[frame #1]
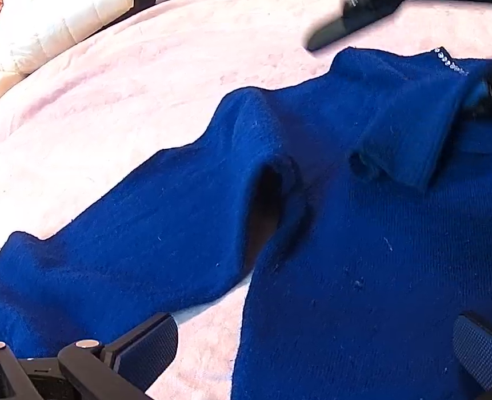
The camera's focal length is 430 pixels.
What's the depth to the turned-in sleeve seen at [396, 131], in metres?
0.234 m.

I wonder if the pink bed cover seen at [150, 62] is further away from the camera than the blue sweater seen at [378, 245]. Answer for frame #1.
Yep.

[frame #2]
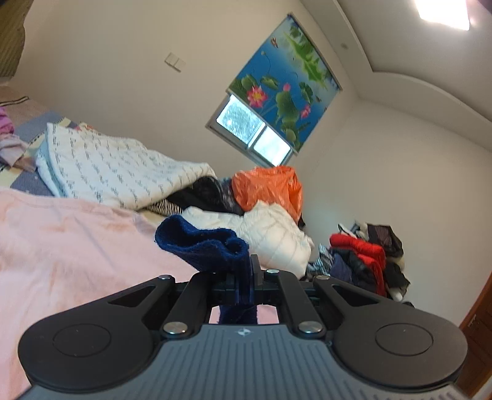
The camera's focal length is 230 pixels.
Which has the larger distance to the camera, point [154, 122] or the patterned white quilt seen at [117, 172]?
Point [154, 122].

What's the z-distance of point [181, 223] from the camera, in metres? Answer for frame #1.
0.249 m.

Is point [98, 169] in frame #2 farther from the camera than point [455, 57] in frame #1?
Yep.

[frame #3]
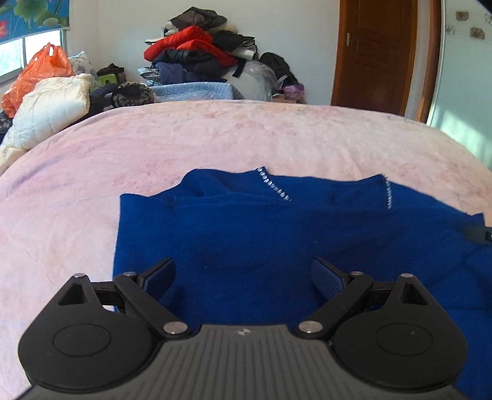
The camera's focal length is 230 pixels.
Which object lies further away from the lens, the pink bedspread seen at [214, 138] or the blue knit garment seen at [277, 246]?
The pink bedspread.

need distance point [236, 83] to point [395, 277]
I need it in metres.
1.779 m.

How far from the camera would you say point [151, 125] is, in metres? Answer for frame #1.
0.363 m.

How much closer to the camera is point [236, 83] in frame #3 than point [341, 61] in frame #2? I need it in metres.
0.774 m.

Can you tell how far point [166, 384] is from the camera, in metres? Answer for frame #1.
0.175 m.

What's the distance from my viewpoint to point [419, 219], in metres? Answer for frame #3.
0.210 m.

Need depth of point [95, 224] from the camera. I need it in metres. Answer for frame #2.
0.397 m.

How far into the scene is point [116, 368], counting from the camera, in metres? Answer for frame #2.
0.038 m.

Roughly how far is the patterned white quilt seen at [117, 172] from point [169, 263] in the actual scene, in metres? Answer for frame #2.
0.402 m.

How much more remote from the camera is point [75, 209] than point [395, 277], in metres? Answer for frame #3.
0.077 m.

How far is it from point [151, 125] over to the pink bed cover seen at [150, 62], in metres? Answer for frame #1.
0.166 m.

